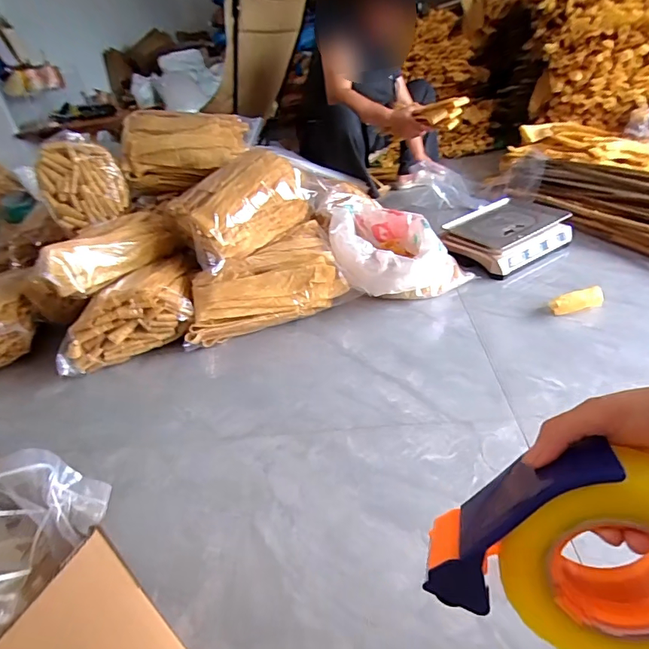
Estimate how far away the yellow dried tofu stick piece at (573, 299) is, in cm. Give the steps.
Endpoints: (549, 308), (603, 294)
Actual size ≈ 14.0 cm
Size in pixels = √((603 - 549)² + (308 - 294)²) = 56 px
Focal length ≈ 430 px
Depth = focal length × actual size / size in pixels = 430 × 14.0 / 56 = 107.5 cm
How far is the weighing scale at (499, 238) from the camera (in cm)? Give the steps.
Endpoints: (451, 253), (567, 212)
Actual size ≈ 39.8 cm
Size in pixels = √((567 - 451)² + (253 - 212)²) = 123 px
Depth = focal length × actual size / size in pixels = 430 × 39.8 / 123 = 139.1 cm
